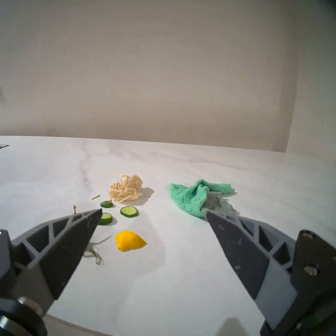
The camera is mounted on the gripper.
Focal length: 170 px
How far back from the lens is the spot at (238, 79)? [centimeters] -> 98 cm
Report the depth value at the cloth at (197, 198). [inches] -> 12 in
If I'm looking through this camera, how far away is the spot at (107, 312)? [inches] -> 5 in
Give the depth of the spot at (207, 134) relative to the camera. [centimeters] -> 109 cm
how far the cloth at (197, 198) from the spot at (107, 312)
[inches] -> 9 in
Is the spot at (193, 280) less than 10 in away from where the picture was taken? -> yes
